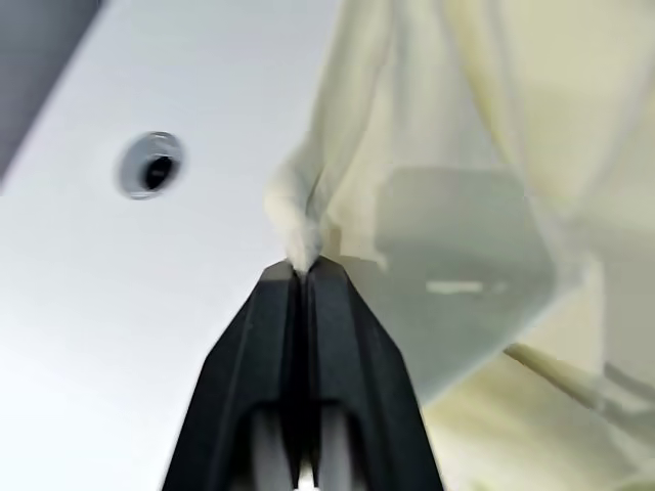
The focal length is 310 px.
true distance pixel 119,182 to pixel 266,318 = 26 cm.
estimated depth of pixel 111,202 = 25 cm.
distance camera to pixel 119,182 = 26 cm.
